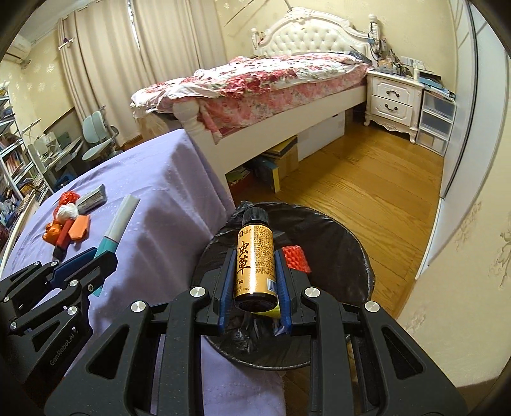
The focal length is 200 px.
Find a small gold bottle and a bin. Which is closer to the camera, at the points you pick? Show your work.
Small gold bottle: pixel (255, 256), depth ≈ 10.7 cm
Bin: pixel (351, 256), depth ≈ 26.9 cm
Compare the depths: 10.7 < 26.9
Closer to the camera: small gold bottle
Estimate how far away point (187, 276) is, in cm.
28.1
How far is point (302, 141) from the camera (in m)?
1.168
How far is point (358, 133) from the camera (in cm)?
146.6
